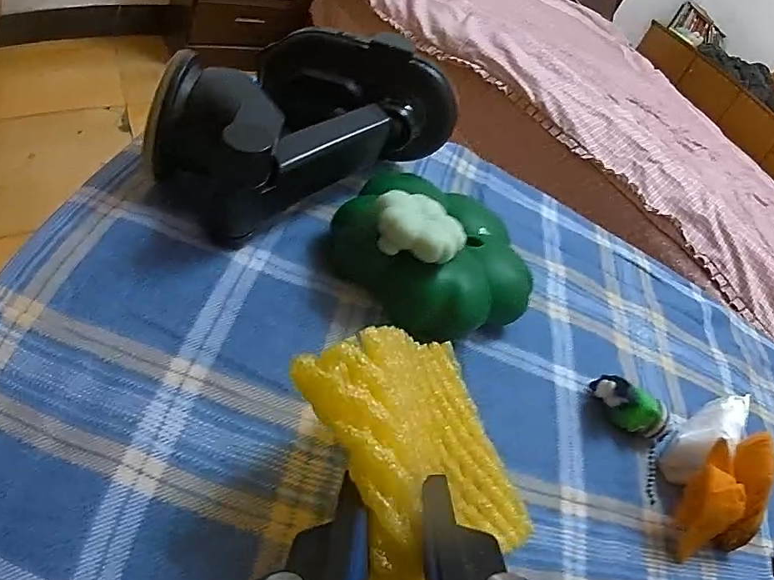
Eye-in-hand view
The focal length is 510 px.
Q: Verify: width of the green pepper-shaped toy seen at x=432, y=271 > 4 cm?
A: Yes.
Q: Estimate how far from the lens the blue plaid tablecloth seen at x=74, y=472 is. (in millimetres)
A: 125 mm, roughly.
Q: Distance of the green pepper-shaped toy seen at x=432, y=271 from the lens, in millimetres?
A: Looks like 198 mm.
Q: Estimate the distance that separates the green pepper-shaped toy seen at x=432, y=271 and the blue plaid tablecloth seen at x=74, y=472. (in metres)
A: Looks like 0.146 m.
